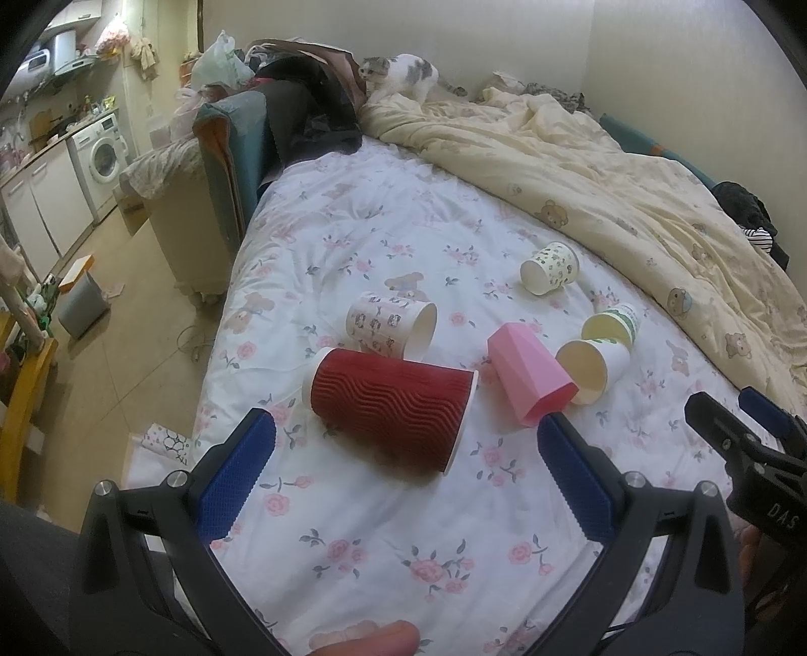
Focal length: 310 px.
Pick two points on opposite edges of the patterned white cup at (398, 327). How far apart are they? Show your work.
Physical size ≈ 9.1 cm
Edges: (346, 317), (433, 334)
Size in the image = sqrt((433 - 346)^2 + (334 - 317)^2) = 89 px
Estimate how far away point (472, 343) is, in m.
0.347
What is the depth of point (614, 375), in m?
0.267
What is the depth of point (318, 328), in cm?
32.7
